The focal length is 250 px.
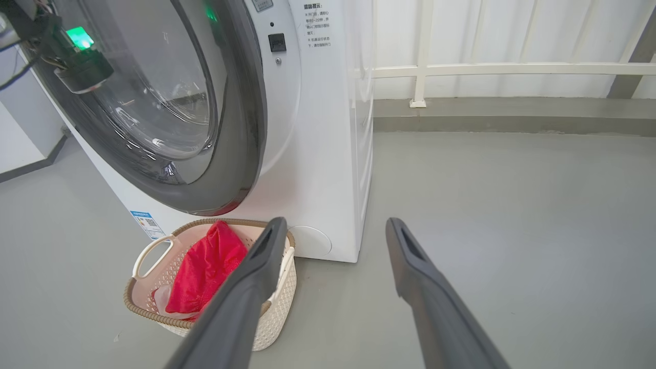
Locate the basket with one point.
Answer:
(149, 307)

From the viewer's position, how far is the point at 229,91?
243 millimetres

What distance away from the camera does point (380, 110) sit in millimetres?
1083

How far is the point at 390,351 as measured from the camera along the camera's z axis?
0.405 metres

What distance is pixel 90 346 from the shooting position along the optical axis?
0.474m

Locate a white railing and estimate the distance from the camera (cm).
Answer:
(487, 69), 95.2 cm

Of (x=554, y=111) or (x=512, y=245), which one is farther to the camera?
(x=554, y=111)

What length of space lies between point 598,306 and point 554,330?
107mm

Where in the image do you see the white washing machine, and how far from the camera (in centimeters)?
[328,154], 38.6 centimeters

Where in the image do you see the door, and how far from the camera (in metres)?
(241, 128), 0.265 metres

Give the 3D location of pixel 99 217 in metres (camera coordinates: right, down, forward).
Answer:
(-0.783, 0.126, 0.842)

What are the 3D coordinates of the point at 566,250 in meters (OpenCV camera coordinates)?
(0.511, 0.149, 0.514)

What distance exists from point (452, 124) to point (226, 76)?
38.68 inches

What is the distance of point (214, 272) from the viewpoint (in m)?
0.480

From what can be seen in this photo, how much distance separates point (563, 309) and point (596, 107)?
3.416 ft

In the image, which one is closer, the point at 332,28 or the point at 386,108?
the point at 332,28

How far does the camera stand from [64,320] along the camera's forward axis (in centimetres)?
52.9

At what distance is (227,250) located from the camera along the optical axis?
499 mm

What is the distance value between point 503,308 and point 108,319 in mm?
793

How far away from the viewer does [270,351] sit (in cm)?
42.4

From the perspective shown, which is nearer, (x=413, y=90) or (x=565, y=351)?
(x=565, y=351)
